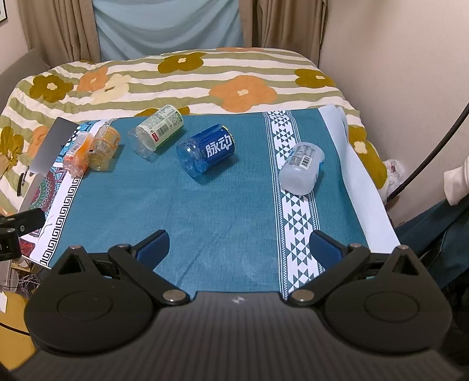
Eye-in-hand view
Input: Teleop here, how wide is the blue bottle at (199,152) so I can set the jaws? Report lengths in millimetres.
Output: 59
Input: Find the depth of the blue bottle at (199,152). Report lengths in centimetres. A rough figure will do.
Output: 34
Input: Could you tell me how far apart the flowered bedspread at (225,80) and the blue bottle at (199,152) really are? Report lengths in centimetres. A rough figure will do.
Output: 73
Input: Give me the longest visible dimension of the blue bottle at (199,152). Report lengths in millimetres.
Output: 102
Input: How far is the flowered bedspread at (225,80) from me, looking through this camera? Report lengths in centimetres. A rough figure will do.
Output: 94
